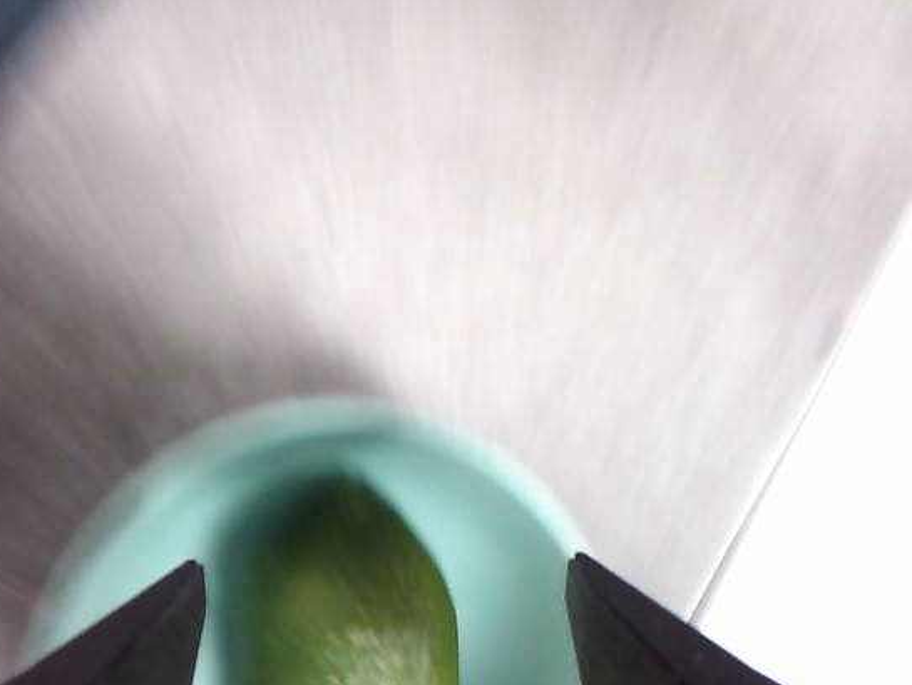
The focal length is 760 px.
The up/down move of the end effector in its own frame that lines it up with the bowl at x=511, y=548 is 2.6 cm down.
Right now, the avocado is 4.4 cm from the gripper tips.
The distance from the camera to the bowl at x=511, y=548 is 18.1 cm.
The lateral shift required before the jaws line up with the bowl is 2.8 cm to the right.
